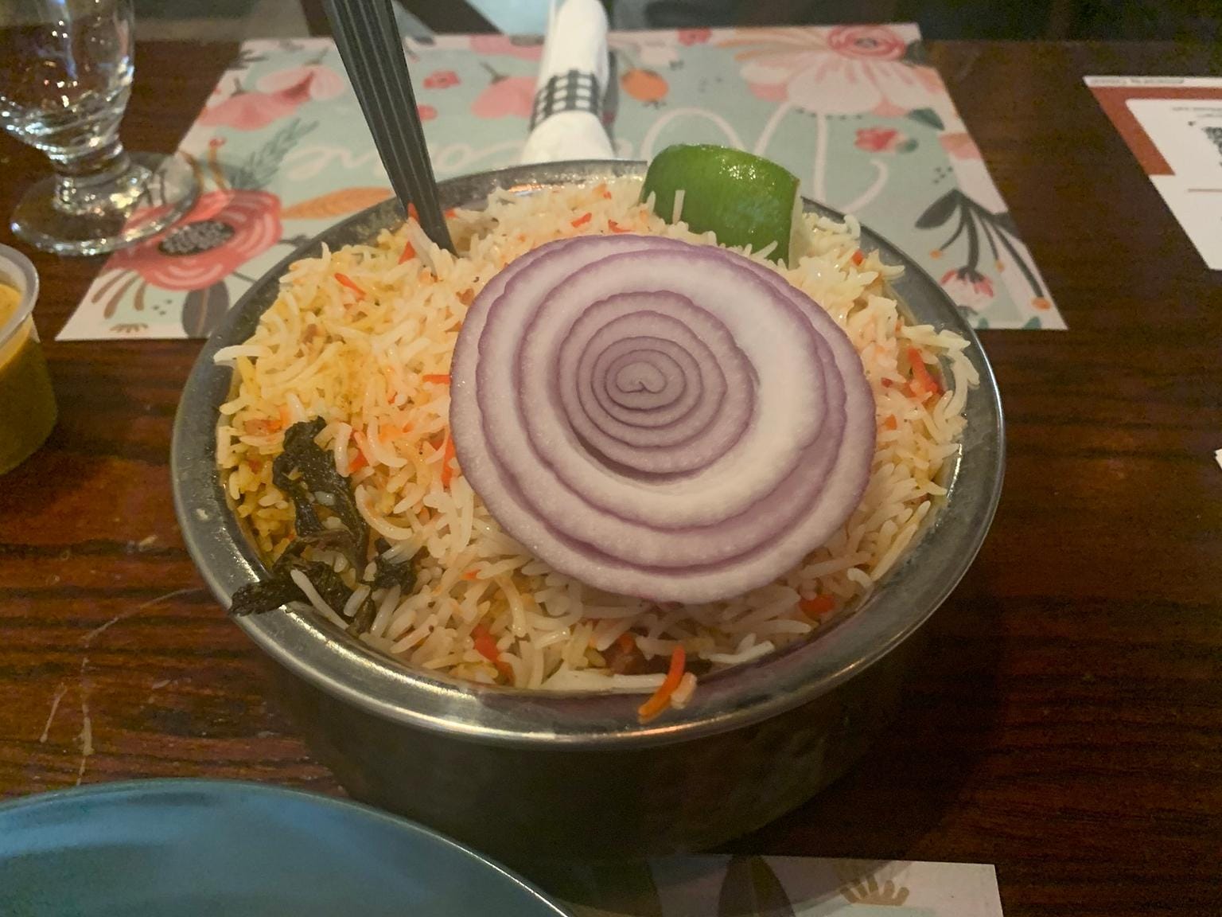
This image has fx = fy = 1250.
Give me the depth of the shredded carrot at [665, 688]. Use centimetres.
23.0 cm.

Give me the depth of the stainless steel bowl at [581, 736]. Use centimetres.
22.6 cm.

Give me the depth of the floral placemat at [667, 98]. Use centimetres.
53.5 cm.

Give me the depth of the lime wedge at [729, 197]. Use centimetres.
32.0 cm.

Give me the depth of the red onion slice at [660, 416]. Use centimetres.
25.3 cm.

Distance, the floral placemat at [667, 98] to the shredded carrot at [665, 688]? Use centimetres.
36.2 cm.

